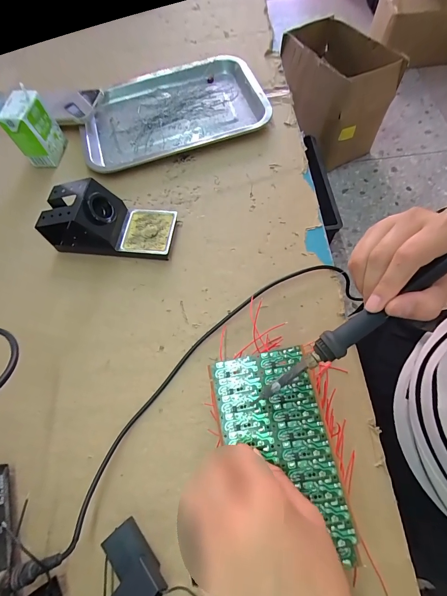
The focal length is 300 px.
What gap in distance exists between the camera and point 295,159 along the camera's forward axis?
459mm

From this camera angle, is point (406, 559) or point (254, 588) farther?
point (406, 559)

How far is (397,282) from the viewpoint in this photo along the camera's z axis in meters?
0.214

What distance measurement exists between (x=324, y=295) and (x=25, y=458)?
380mm

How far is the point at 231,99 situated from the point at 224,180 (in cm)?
19.0

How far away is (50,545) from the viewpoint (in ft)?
0.936

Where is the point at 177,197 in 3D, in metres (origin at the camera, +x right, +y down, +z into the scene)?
(-0.069, -0.152, 0.454)

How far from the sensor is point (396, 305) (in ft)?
0.702

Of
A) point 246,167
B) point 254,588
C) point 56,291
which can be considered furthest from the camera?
point 246,167

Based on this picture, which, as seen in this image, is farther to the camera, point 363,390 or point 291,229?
point 291,229

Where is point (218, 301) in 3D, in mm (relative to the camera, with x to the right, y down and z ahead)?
(-7, 5, 379)

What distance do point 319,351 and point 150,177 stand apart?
0.375 metres

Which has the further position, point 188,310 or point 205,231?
point 205,231

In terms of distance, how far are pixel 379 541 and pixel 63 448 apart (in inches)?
12.69

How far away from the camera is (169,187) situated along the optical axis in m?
0.461

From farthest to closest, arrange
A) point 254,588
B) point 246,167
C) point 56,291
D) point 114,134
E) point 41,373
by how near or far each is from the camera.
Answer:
1. point 114,134
2. point 246,167
3. point 56,291
4. point 41,373
5. point 254,588

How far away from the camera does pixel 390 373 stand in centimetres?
40.5

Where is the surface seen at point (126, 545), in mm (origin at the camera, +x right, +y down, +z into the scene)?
(-87, 221, 268)

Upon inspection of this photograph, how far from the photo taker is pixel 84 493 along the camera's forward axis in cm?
30.0

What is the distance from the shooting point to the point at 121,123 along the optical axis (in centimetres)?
52.4

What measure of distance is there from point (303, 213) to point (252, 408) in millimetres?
275

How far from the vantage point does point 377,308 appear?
0.731 ft

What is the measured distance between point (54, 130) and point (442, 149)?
5.527 ft
